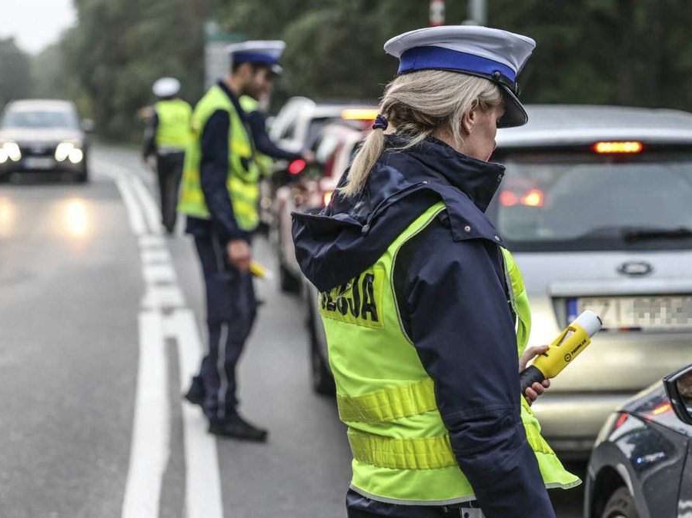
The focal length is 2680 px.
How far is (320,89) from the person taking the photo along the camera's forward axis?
69.0 meters

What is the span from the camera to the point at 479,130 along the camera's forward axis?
4.97 meters

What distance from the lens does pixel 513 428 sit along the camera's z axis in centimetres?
468

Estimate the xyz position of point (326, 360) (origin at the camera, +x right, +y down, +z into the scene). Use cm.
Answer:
(-10, 54, 1438)

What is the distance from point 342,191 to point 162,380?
1094 centimetres

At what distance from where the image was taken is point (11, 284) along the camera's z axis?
81.1 ft

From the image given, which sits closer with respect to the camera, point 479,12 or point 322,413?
point 322,413

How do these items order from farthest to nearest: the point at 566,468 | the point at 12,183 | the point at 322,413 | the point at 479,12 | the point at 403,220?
the point at 12,183
the point at 479,12
the point at 322,413
the point at 566,468
the point at 403,220

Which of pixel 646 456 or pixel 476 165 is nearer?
pixel 476 165

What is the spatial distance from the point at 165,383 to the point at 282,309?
6.20 meters

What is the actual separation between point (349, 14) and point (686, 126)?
5315cm

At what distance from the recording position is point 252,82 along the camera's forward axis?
42.5 feet

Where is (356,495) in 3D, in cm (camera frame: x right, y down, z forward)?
(2, 46, 527)

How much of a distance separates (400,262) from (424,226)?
112 millimetres

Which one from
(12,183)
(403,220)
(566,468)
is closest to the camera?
(403,220)

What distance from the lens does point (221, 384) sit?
13.4 m

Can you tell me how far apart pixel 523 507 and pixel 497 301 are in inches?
14.2

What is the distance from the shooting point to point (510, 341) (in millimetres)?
4718

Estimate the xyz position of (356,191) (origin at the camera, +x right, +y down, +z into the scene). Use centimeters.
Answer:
(2, -13, 511)

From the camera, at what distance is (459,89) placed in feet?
16.0

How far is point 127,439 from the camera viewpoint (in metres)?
13.3

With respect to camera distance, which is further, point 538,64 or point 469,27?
point 538,64

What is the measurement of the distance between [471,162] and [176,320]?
15768 millimetres
